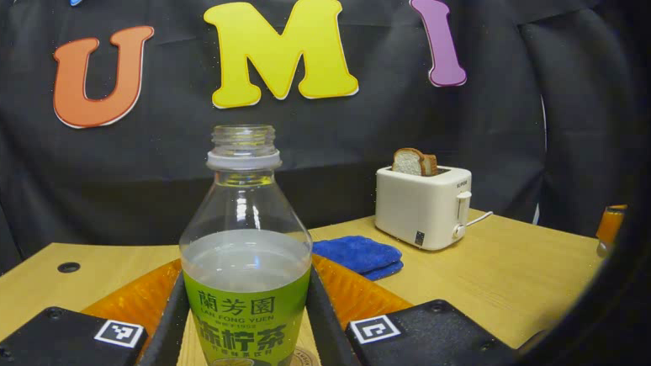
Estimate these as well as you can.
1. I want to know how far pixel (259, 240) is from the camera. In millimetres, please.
100 millimetres from the camera.
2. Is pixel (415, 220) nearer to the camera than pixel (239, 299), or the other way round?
Pixel (239, 299) is closer to the camera.
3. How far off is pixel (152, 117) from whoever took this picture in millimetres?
Pixel (152, 117) sits about 455 millimetres away.
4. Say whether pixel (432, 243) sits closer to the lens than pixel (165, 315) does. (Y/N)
N
